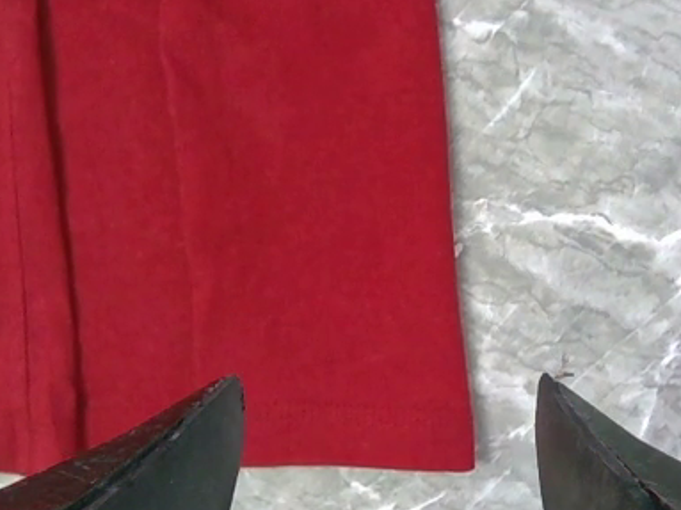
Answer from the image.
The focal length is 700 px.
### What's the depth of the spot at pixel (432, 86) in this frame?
26.5 centimetres

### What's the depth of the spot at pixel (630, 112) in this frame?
25.2 centimetres

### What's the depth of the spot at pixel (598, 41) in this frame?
25.3 centimetres

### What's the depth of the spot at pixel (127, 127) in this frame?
29.9 centimetres

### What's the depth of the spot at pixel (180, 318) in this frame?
30.0 centimetres

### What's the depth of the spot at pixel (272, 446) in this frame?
28.9 centimetres

